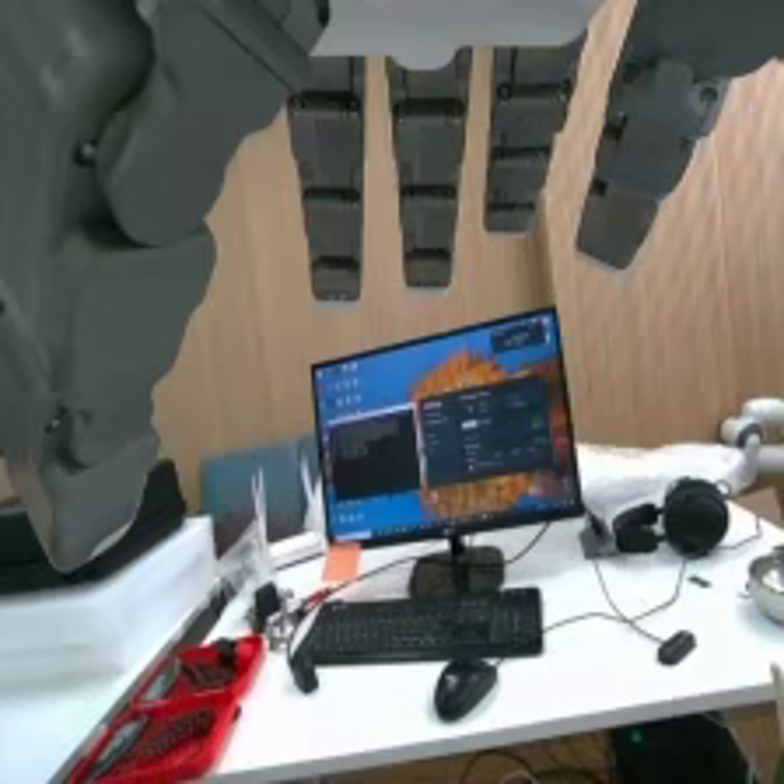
The true width of the monitor at column 460, row 435 is 52 centimetres.
The distance between the lens and the monitor at column 460, row 435 is 102 centimetres.
